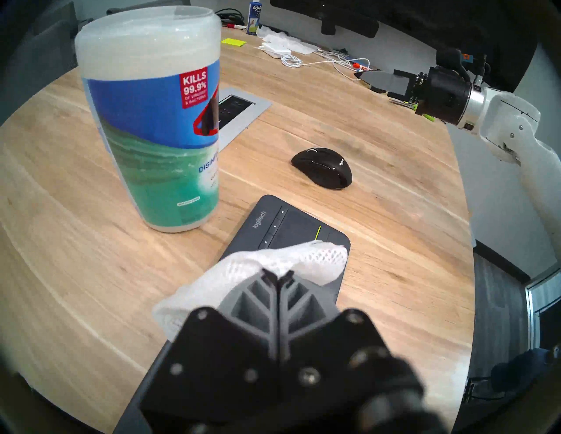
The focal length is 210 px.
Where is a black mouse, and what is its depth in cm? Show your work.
Pixel: (322, 165)
Edge pixels: (304, 150), (348, 185)
Span in the image = √((348 − 304)² + (185 − 150)²) = 56 px
Actual span ≈ 9.4 cm
Distance = focal length × actual span ÷ span in the image = 210 × 9.4 ÷ 56 = 35.2 cm
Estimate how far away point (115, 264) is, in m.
0.218
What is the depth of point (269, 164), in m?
0.361
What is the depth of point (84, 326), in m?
0.174
